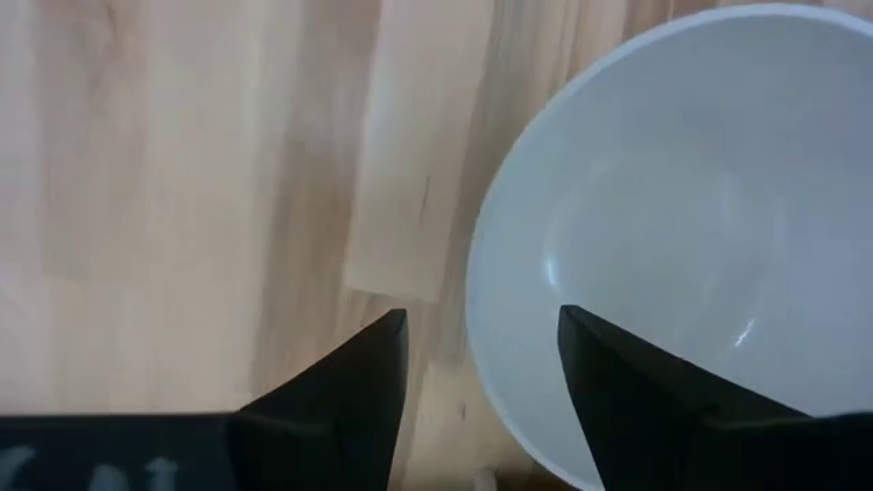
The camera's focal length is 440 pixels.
Q: What lateral offset do the fingertips have to make up to be aligned with the white bowl at (x=677, y=216)? Measure in centimeters.
A: right 8.3cm
Q: Relative to the claw's center line in the wrist camera, how far up or down is the white bowl at (x=677, y=216)? Measure in centimeters.
A: up 0.9cm
Q: How far forward, along the gripper's axis, is the white bowl at (x=677, y=216) from the tips of the jaws? Measure in centimeters.
A: approx. 7.2cm
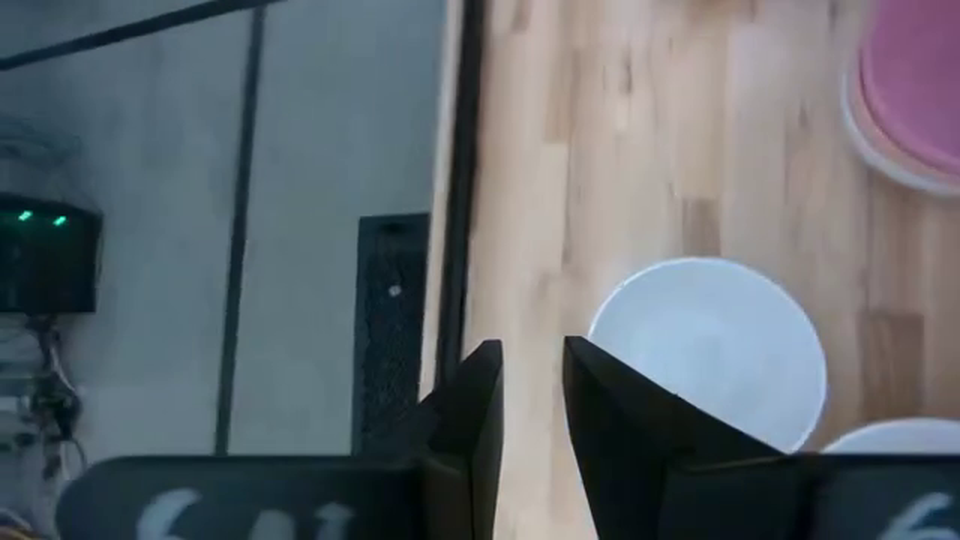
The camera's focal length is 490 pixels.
Q: What lateral offset do the fingertips have to make up to be aligned with the white bowl at (x=698, y=321)? Measure in centimeters.
A: right 15.6cm
Q: How far forward, along the gripper's axis, is the white bowl at (x=698, y=321) from the tips of the jaws? Measure in centimeters.
A: approx. 24.7cm
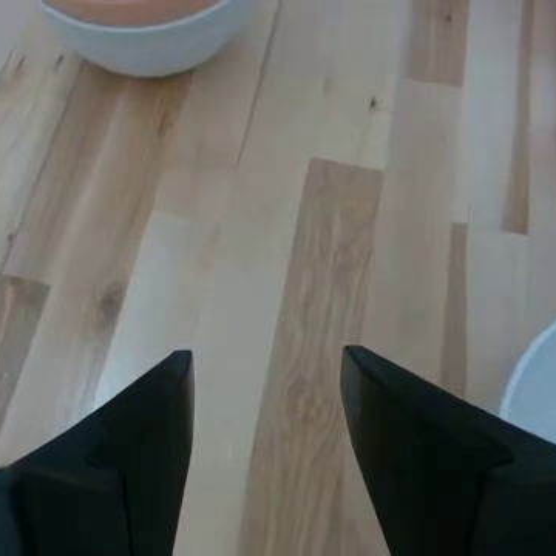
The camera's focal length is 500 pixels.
Q: What lateral offset do the fingertips have to make up to be aligned with the white bowl at (x=155, y=51)? Measure in centimeters.
A: left 4.7cm
Q: How far forward, along the gripper's axis, is the white bowl at (x=155, y=51) from the tips of the jaws? Measure in centimeters.
A: approx. 21.4cm
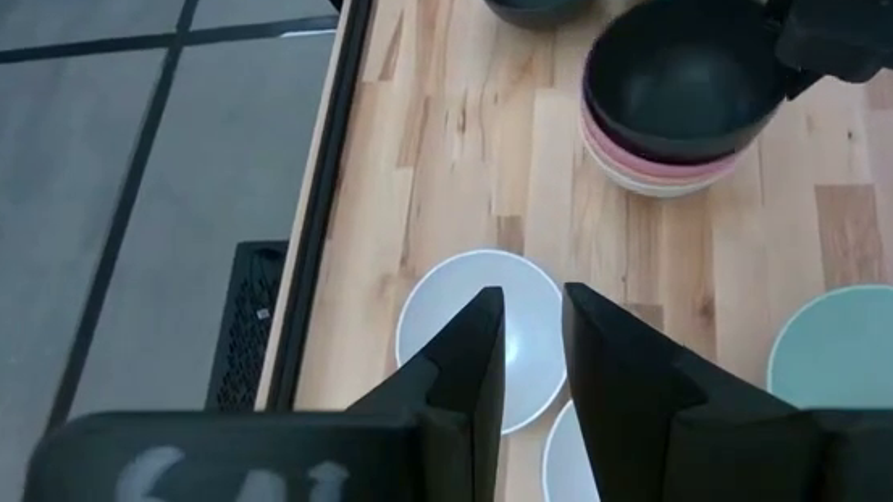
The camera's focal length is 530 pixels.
Q: What lateral offset do the fingertips have to make up to be aligned with the pink bowl at (x=658, y=170)? Measure in centimeters.
A: right 12.3cm
Q: How far forward, along the gripper's axis, is the pink bowl at (x=658, y=170) from the tips of the jaws? Measure in centimeters.
A: approx. 29.0cm
